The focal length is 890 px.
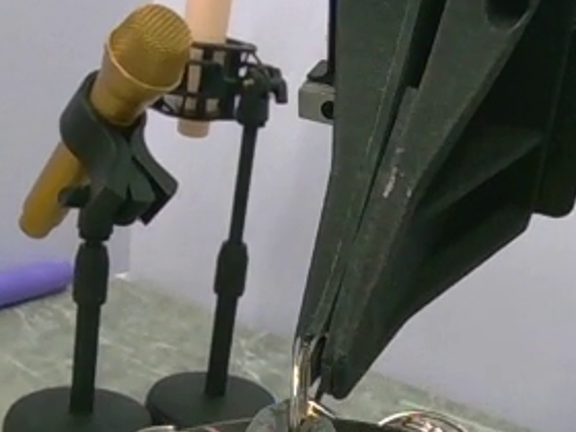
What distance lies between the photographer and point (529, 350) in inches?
32.31

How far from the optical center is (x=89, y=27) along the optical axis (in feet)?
3.023

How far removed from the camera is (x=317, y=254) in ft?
0.573

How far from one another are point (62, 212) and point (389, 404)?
0.351 m

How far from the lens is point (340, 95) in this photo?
18.0 centimetres

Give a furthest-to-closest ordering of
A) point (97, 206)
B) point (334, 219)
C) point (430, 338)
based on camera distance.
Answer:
1. point (430, 338)
2. point (97, 206)
3. point (334, 219)

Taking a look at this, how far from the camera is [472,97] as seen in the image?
0.564ft

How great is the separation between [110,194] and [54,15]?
1.191 feet

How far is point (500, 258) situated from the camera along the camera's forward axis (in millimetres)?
820

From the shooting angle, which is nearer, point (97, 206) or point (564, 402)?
point (97, 206)

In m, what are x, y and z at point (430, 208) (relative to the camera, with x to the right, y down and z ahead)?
(0.029, -0.001, 0.181)

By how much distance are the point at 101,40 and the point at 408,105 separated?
2.653 ft

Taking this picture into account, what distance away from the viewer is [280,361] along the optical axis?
863 mm

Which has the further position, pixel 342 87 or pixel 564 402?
pixel 564 402

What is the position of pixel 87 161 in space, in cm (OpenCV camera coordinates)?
(-13.0, -3.4, 59.6)

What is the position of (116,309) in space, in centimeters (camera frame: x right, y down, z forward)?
(-17.6, 9.8, 92.3)

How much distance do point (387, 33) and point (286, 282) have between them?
2.573ft

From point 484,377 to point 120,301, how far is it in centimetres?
38.9

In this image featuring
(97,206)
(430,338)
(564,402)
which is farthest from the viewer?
(430,338)

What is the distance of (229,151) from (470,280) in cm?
29.9

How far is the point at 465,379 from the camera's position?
2.808ft

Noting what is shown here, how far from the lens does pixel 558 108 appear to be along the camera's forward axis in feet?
0.672
